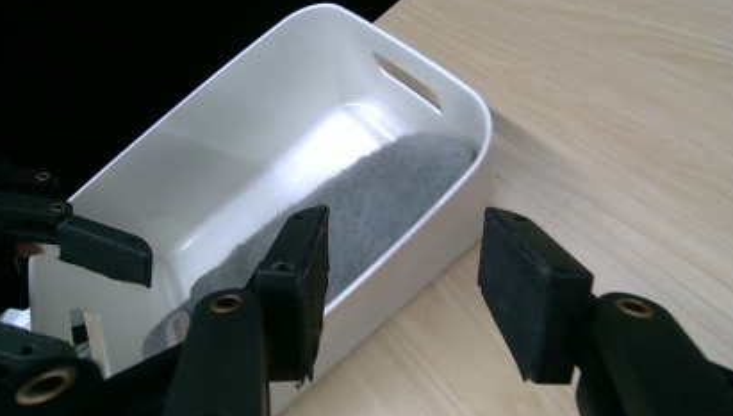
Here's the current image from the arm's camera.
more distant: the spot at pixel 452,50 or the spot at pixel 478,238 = the spot at pixel 452,50
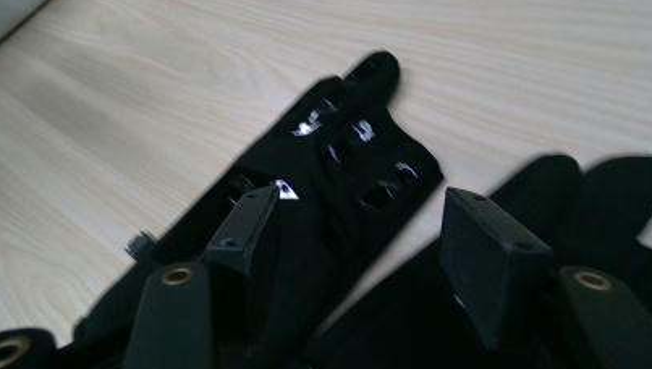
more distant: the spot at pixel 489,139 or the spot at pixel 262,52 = the spot at pixel 262,52
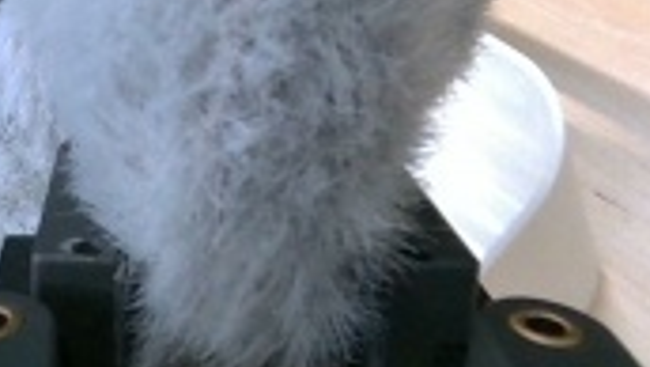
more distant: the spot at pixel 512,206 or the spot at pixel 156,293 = the spot at pixel 512,206
